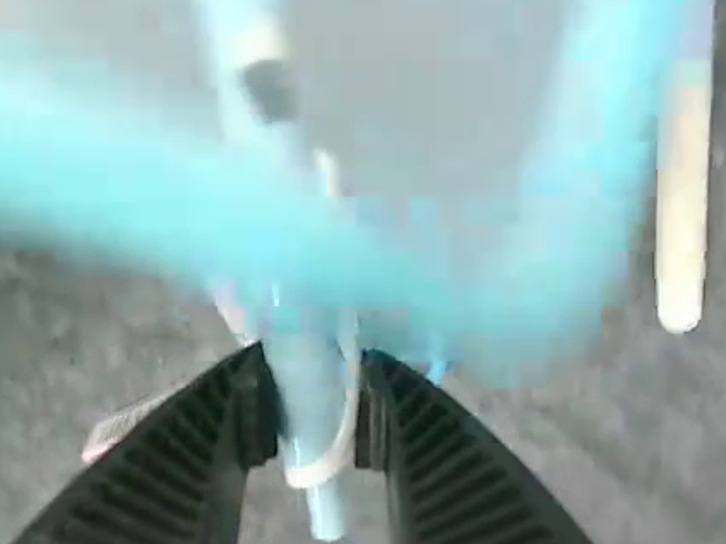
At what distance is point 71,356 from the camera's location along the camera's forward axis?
227 mm

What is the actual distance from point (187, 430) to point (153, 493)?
13 millimetres

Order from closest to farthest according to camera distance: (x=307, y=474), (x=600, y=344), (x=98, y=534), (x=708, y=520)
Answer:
(x=98, y=534), (x=307, y=474), (x=600, y=344), (x=708, y=520)

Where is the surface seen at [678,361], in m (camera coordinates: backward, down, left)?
(-0.223, 0.026, -0.091)

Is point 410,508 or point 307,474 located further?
point 307,474

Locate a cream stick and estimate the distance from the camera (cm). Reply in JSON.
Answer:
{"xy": [682, 211], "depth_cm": 19.7}

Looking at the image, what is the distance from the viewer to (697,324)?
0.715 ft

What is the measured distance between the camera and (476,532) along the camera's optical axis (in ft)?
0.303

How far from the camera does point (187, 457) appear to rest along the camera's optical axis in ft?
0.335

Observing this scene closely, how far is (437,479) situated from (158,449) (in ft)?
0.121

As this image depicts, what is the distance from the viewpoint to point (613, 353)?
8.75 inches

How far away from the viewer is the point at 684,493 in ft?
0.794

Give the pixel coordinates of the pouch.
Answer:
(475, 28)

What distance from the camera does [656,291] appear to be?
8.37 inches

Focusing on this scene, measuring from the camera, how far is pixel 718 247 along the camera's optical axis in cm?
20.8

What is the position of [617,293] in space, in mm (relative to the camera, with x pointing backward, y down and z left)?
(-214, 6, -71)

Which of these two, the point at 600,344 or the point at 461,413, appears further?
the point at 600,344

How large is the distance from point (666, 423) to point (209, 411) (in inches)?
6.54

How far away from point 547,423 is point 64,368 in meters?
0.144
